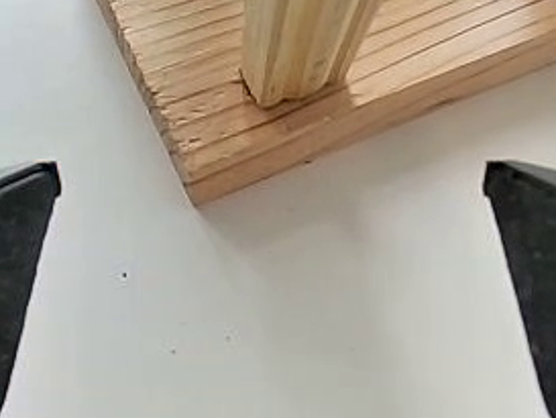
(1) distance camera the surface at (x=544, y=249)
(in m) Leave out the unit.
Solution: 0.084
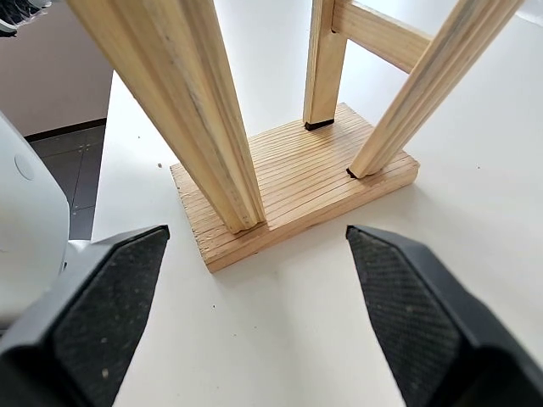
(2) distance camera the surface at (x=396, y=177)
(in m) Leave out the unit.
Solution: 0.247
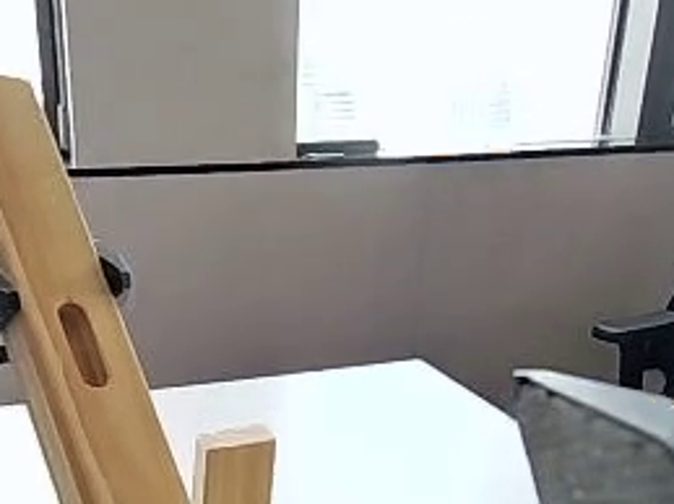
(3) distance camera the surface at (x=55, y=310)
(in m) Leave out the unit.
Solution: 0.230
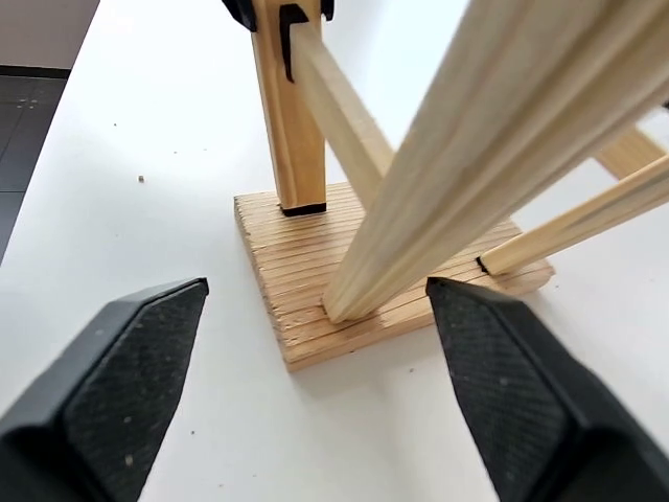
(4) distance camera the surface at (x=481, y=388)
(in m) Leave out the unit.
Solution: 0.072
